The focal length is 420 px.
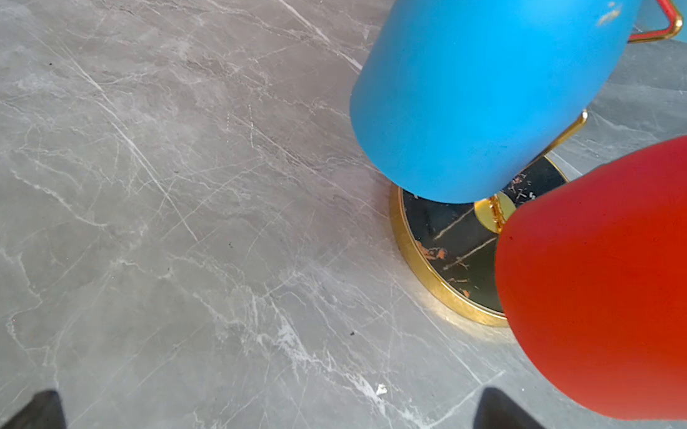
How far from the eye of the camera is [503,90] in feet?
0.47

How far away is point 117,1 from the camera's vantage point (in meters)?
0.35

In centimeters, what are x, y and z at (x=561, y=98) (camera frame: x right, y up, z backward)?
(6.9, 3.6, -14.7)

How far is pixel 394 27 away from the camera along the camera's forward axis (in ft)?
0.52

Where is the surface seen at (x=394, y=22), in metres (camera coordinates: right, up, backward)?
(0.018, 0.069, -0.160)

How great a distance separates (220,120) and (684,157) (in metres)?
0.29

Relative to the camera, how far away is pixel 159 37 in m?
0.35

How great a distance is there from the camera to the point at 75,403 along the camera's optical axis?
241 mm

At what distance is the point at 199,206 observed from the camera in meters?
0.31

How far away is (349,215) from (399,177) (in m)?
0.15

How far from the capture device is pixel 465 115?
15.2 cm

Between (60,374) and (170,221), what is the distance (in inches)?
4.43

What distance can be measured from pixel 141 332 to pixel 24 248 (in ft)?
0.33

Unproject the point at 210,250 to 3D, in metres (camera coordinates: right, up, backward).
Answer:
(-0.099, -0.024, -0.298)

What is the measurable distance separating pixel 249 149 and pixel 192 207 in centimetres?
6.6

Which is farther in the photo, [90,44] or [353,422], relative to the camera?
[90,44]

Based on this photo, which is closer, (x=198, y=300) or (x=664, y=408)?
(x=664, y=408)

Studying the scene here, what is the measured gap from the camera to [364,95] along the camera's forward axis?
0.18 m

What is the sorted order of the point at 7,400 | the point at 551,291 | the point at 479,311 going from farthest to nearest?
the point at 479,311, the point at 7,400, the point at 551,291

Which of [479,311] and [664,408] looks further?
[479,311]

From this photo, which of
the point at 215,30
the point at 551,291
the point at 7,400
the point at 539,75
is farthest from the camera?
the point at 215,30

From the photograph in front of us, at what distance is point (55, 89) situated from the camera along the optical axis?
1.005ft

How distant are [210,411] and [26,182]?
0.663ft
